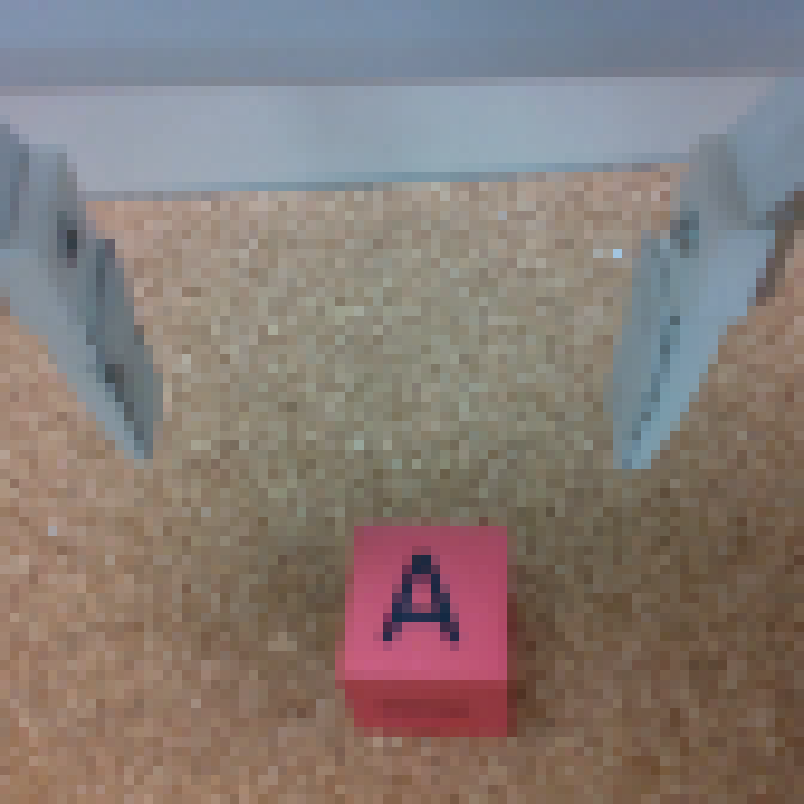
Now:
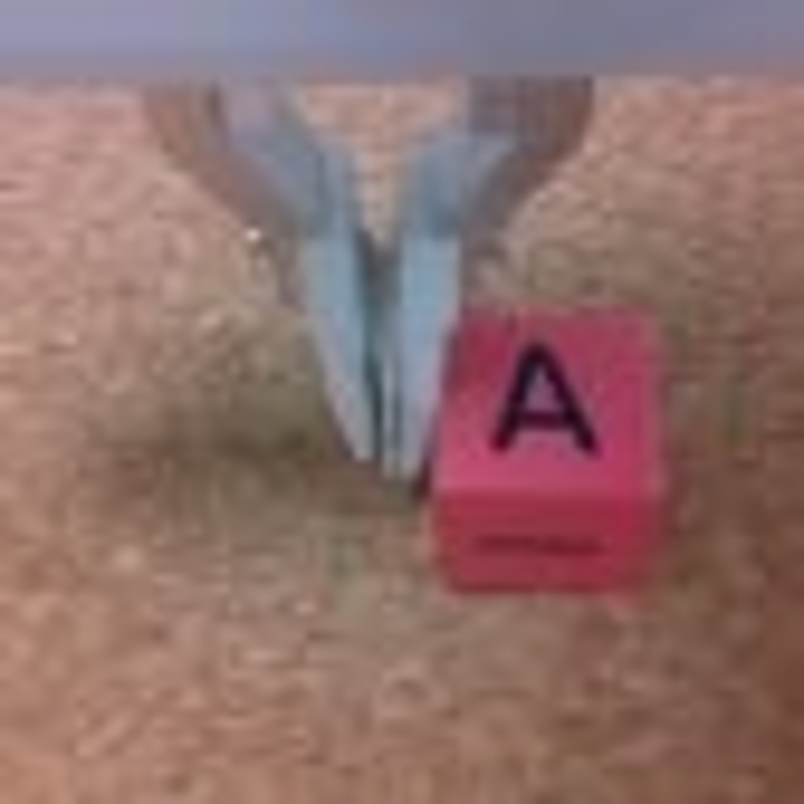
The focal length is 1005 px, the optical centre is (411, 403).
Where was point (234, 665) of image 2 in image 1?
[352, 745]
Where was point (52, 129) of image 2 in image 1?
[240, 248]
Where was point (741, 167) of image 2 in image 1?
out of view
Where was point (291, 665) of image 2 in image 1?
[397, 753]
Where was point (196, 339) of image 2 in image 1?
[343, 460]
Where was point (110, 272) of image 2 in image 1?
[278, 388]
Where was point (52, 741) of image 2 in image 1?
[210, 783]
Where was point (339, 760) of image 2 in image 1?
out of view
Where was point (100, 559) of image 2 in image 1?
[255, 639]
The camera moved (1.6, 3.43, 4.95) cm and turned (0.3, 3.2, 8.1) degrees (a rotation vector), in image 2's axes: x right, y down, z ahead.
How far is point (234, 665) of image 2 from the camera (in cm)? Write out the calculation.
In image 1: (352, 745)
Lens distortion: small
With the camera's turn undone = (352, 745) rotated by (-0.3, -3.2, -8.1) degrees = (345, 761)
Parallax in x = 345 - 234 = 111 px
Pixels from centre = 345 - 411 = -66 px
Depth = (focal length * move right - pixels from centre * move ahead) / parallax = (1005 * 1.6 - (-66) * 4.95) / 111 = (1608 - (-326.7)) / 111 = 1934.7 / 111 = 17.4 cm
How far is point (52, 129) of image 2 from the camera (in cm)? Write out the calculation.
In image 1: (240, 248)
Lens distortion: small
With the camera's turn undone = (240, 248) rotated by (-0.3, -3.2, -8.1) degrees = (162, 281)
Parallax in y = 281 - 129 = 152 px
Pixels from centre = 281 - 403 = -122 px
Depth = (focal length * move down - pixels from centre * move ahead) / parallax = (1005 * 3.43 - (-122) * 4.95) / 152 = (3447.15 - (-603.9)) / 152 = 4051.05 / 152 = 26.7 cm
